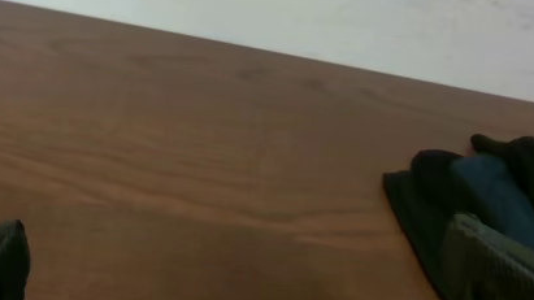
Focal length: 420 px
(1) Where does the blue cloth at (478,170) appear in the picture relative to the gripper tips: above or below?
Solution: Above
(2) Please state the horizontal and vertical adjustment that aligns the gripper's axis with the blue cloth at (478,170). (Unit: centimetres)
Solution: Right 23.4 cm and down 15.7 cm
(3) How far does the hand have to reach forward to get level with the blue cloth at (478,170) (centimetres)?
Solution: 26.4 cm
